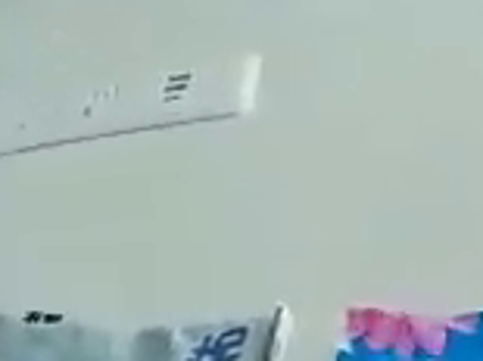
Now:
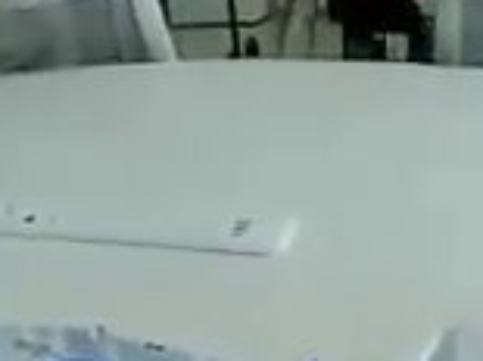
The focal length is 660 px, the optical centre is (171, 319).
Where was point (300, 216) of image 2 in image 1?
[257, 53]
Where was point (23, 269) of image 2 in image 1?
out of view
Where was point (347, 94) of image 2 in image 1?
out of view
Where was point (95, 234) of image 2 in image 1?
out of view
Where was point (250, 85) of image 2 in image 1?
out of view
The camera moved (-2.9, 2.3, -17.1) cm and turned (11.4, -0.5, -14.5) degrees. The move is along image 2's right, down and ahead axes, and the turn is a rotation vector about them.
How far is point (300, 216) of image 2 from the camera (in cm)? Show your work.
In image 1: (257, 53)
Lens distortion: too large to triangulate
Depth by eye ≈ 55.6 cm
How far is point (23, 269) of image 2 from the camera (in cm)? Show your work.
In image 1: out of view, so can't triangulate
Depth by eye ≈ 54.0 cm
